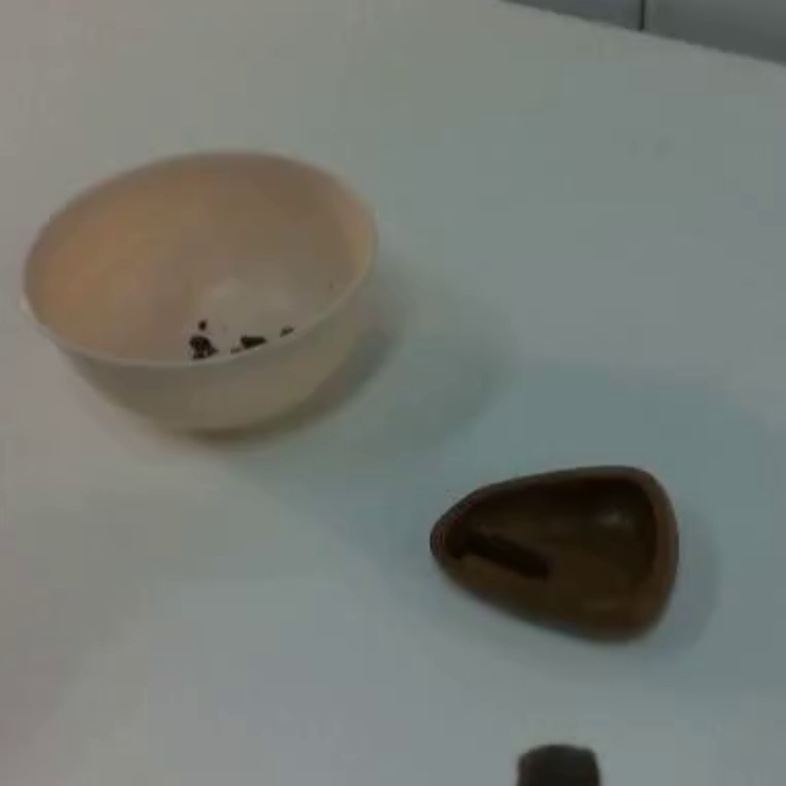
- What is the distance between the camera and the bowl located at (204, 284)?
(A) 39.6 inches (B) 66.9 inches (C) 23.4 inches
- C
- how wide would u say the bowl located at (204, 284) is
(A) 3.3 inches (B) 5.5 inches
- B
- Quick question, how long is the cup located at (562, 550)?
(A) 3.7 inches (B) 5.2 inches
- A
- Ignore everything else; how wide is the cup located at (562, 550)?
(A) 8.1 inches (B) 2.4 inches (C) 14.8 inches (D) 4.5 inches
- B
